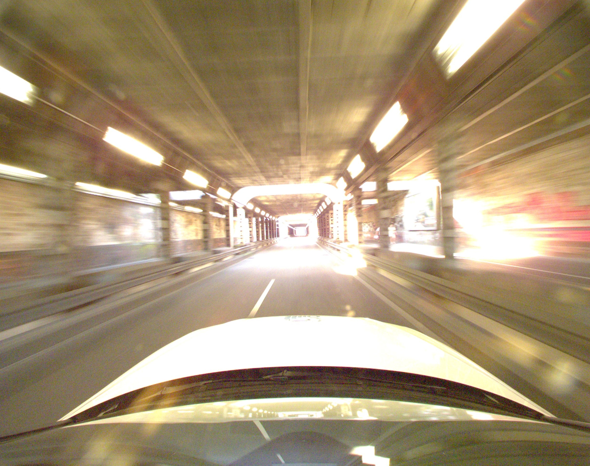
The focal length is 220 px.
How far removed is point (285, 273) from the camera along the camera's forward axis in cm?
835

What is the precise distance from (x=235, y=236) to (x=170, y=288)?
30644 millimetres

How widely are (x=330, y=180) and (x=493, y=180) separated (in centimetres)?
804

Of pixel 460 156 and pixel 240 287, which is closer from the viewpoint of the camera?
pixel 460 156

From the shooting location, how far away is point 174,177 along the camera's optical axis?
853 centimetres

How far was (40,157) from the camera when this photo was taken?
428cm

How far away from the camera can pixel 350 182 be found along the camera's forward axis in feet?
38.8

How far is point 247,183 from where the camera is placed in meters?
13.6

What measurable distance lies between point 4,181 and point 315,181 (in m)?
13.4

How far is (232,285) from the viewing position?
6860mm

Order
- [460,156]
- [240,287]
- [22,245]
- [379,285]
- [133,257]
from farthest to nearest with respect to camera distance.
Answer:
[133,257], [22,245], [240,287], [379,285], [460,156]

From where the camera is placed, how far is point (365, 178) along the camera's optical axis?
350 inches

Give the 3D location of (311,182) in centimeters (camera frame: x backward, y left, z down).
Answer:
(-1435, -77, -317)

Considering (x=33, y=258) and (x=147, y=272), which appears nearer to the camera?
(x=147, y=272)

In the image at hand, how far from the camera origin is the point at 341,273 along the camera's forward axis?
8173 millimetres

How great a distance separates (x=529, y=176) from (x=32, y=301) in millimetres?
14646

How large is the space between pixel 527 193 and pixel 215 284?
40.4ft

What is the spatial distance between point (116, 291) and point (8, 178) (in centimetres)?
794

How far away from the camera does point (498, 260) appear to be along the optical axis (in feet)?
25.3

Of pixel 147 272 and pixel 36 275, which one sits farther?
pixel 36 275

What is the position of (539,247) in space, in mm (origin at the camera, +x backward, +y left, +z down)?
(-8283, -9027, 581)

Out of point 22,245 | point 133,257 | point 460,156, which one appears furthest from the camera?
point 133,257

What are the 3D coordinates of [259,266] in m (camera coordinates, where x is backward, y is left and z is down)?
(-10.90, 1.94, 1.68)
